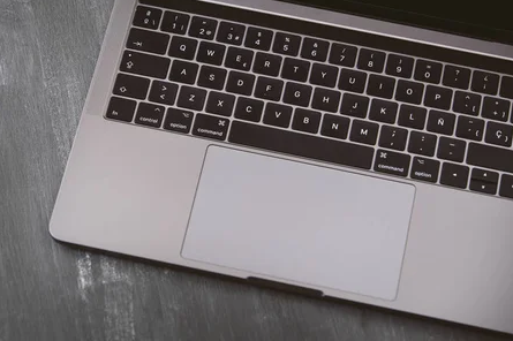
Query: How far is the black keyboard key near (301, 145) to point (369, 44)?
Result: The distance is about 8.3 cm.
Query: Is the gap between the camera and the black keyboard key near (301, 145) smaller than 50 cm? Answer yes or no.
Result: No
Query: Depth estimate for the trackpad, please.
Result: 67.2 cm from the camera.
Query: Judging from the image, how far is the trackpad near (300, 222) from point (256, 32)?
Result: Best guess: 12.9 cm.
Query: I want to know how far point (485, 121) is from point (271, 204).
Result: About 14.8 cm.
